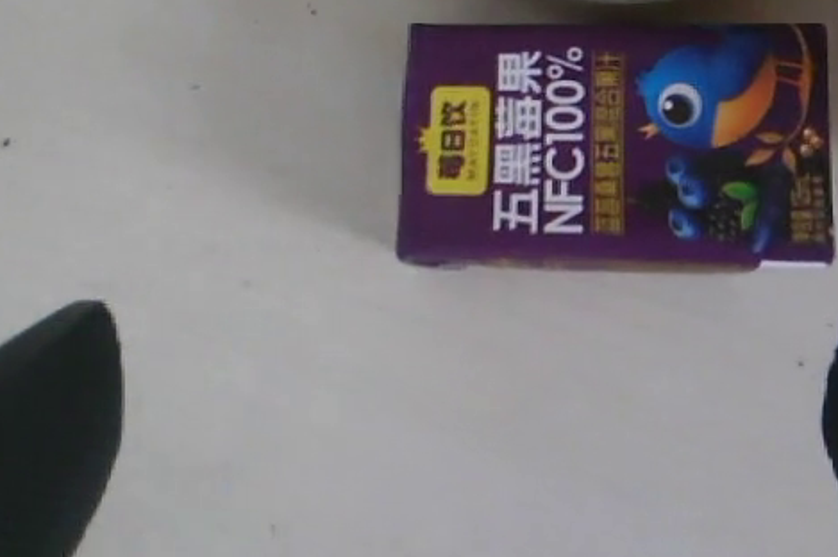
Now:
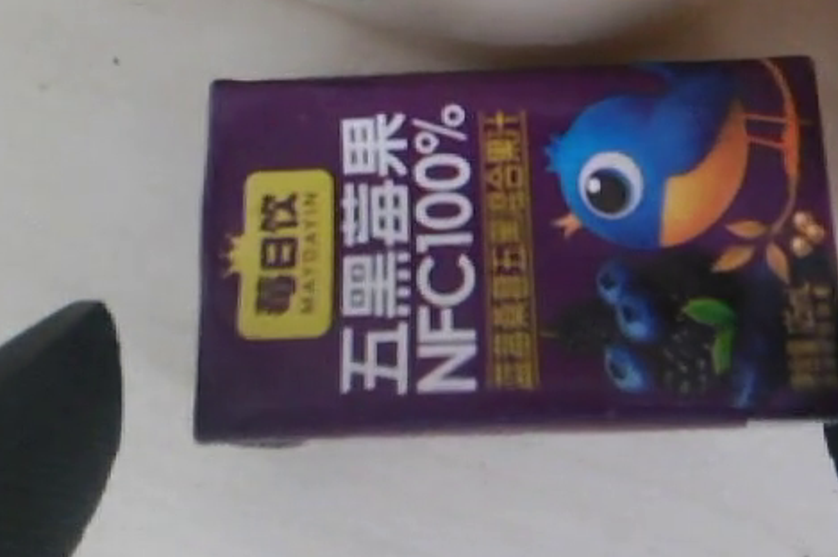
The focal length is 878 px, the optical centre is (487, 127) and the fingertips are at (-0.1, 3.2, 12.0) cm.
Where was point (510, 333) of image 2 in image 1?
[606, 199]
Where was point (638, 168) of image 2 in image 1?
[699, 95]
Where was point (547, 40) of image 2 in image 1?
[627, 0]
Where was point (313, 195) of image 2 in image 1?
[476, 103]
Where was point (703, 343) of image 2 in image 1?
[734, 210]
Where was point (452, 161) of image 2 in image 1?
[572, 85]
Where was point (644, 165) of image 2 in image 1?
[703, 93]
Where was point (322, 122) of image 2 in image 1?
[485, 55]
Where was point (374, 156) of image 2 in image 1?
[519, 79]
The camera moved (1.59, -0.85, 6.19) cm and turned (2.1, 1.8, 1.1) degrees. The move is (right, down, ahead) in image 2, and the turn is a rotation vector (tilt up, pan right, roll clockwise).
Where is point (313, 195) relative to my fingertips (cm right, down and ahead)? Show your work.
In image 1: (476, 103)
Lens distortion: small
Without the rotation = (476, 103) rotated by (-2.1, -1.8, -1.1) degrees = (448, 136)
Disparity in x = 448 − 313 = 135 px
Pixels from centre = 448 − 487 = -39 px
Depth = (focal length × move right − pixels from centre × move ahead) ÷ disparity = (878 × 1.59 − (-39) × 6.19) ÷ 135 = (1396.02 − (-241.41)) ÷ 135 = 1637.43 ÷ 135 = 12.1 cm
Right of the camera = (x − centre x) × depth ÷ focal length = (313 − 487) × 12.1 ÷ 878 = -2.4 cm
Down from the camera = (y − centre y) × depth ÷ focal length = (195 − 127) × 12.1 ÷ 878 = 0.9 cm
From the fingertips = (right, down, depth) − fingertips = (-2.4, 0.9, 12.1) − (-0.1, 3.2, 12.0) = (-2.3, -2.3, 0.1) cm
Is that point where the fingertips would close? no
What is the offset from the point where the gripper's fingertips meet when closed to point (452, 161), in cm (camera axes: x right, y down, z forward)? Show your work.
In image 1: (572, 85)
Lens distortion: small
Without the rotation = (572, 85) rotated by (-2.1, -1.8, -1.1) degrees = (544, 116)
Disparity in x = 544 − 452 = 92 px
Pixels from centre = 544 − 487 = 57 px
Depth = (focal length × move right − pixels from centre × move ahead) ÷ disparity = (878 × 1.59 − 57 × 6.19) ÷ 92 = (1396.02 − 352.83) ÷ 92 = 1043.19 ÷ 92 = 11.3 cm
Right of the camera = (x − centre x) × depth ÷ focal length = (452 − 487) × 11.3 ÷ 878 = -0.5 cm
Down from the camera = (y − centre y) × depth ÷ focal length = (161 − 127) × 11.3 ÷ 878 = 0.4 cm
From the fingertips = (right, down, depth) − fingertips = (-0.5, 0.4, 11.3) − (-0.1, 3.2, 12.0) = (-0.4, -2.8, -0.7) cm
Is that point where the fingertips would close? no
